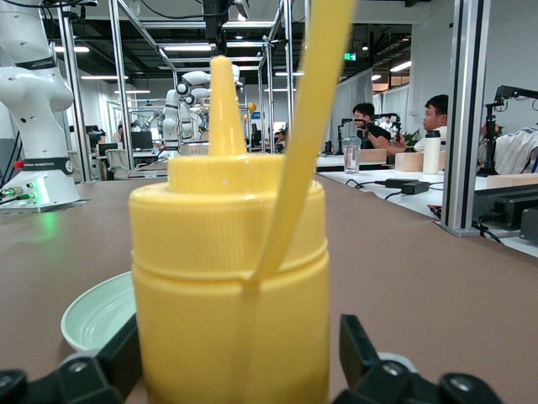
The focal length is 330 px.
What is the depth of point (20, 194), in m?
0.930
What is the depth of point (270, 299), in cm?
9.5
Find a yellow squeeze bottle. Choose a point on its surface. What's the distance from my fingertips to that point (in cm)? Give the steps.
Where the fingertips would meet: at (249, 322), depth: about 16.4 cm
Yellow squeeze bottle: at (230, 336), depth: about 9.5 cm
Ahead = object depth - fingertip depth = 9.5 - 16.4 = -6.9 cm
Right of the fingertips: about -0.1 cm
Down from the fingertips: about -2.1 cm
Total distance = sqrt(ahead^2 + right^2 + down^2) = sqrt((-6.9)^2 + (-0.1)^2 + (-2.1)^2) = 7.2 cm
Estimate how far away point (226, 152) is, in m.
0.101
